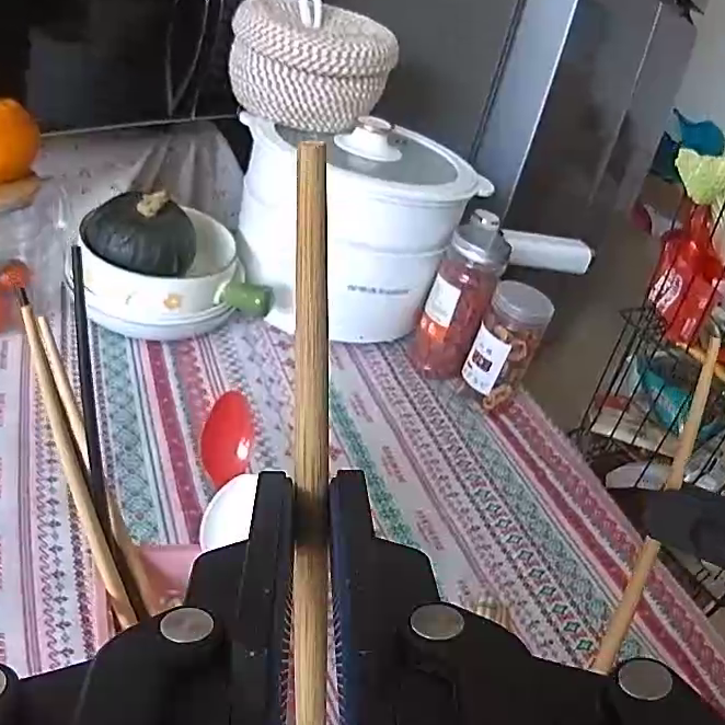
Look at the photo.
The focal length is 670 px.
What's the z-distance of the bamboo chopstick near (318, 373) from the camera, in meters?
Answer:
0.15
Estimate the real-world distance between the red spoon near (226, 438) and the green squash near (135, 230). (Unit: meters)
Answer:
0.31
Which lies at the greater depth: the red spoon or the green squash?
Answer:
green squash
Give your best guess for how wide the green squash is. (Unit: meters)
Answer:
0.10
